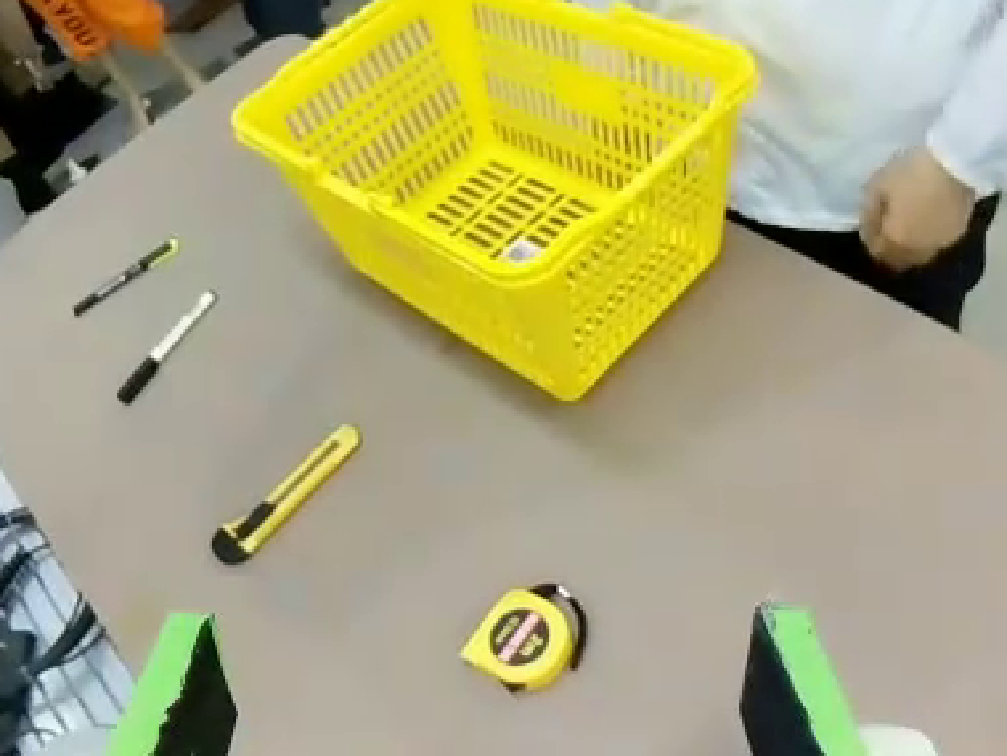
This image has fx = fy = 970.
> Is the tape measure seen at column 533, row 635 small enough across to fit a 9 centimeters opening? Answer yes or no.
yes
> Given the tape measure seen at column 533, row 635 and the yellow basket seen at column 510, row 149, return the one closer to the camera.
the tape measure
